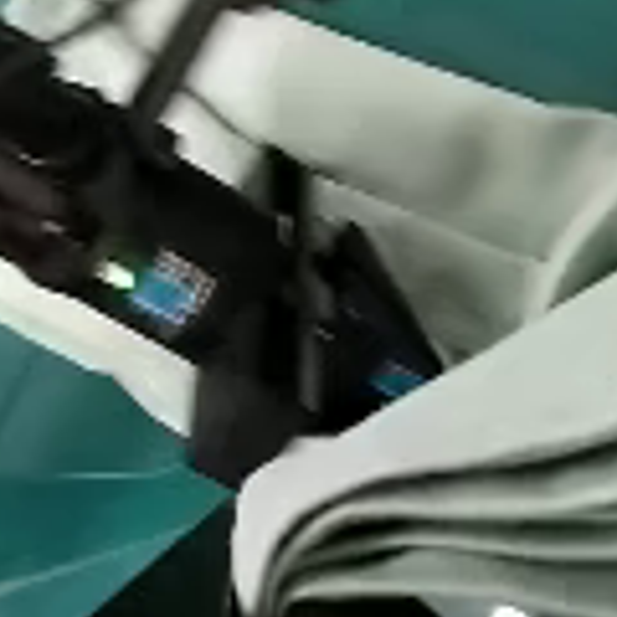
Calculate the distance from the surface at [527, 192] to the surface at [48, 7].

about 11.3 in

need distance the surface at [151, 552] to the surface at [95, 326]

about 4.6 in

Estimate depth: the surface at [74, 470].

about 23.2 in

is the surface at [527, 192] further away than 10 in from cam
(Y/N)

Y

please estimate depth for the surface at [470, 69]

about 18.9 in

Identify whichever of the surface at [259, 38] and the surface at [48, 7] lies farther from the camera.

the surface at [48, 7]

